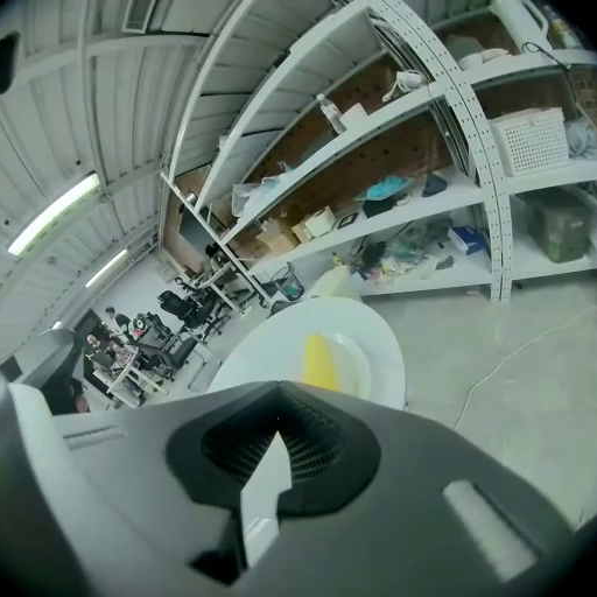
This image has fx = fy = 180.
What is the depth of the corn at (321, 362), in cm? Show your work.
Actual size ≈ 4.9 cm
Endpoints: (304, 362), (335, 362)
Size in pixels = 335 − 304 = 31 px
Distance from the camera = focal length × actual size ÷ size in pixels = 180 × 4.9 ÷ 31 = 28.5 cm
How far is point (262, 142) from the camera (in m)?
1.102
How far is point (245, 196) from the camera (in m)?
1.159
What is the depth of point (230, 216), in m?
2.175
